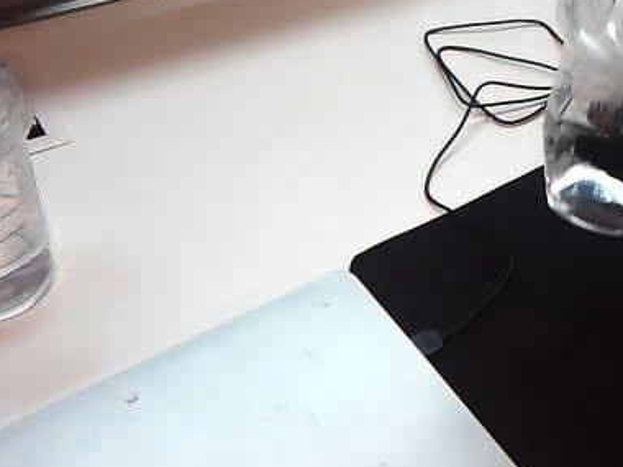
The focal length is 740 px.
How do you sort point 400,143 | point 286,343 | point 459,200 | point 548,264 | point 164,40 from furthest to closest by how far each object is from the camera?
point 164,40
point 400,143
point 459,200
point 548,264
point 286,343

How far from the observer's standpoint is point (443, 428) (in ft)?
1.219

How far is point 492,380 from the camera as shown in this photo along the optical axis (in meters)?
0.407

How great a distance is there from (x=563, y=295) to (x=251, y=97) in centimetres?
28.2

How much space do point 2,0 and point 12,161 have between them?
288 mm

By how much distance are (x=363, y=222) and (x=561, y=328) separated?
14.7cm

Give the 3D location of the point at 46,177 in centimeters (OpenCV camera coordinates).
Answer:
(-17.3, -3.6, 52.2)

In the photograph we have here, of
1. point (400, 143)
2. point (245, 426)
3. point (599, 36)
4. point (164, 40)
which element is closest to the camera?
point (599, 36)

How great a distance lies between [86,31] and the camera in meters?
0.640

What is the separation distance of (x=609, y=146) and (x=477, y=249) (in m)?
0.144

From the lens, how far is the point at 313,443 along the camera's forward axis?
367 millimetres

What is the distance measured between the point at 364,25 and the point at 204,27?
137 mm

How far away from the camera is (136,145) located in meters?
0.545

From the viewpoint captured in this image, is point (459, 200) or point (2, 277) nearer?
point (2, 277)

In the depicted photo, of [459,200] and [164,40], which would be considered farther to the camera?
[164,40]

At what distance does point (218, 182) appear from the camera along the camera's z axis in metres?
0.521

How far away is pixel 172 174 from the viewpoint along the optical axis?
0.526 metres

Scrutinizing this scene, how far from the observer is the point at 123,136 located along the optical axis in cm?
55.2

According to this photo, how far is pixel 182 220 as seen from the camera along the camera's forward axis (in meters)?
0.496

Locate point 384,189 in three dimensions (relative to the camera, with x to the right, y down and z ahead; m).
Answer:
(0.051, -0.031, 0.518)

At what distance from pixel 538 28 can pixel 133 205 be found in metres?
0.396

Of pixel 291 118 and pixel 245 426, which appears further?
pixel 291 118

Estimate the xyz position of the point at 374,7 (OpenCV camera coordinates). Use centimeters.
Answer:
(5.8, -20.5, 68.0)
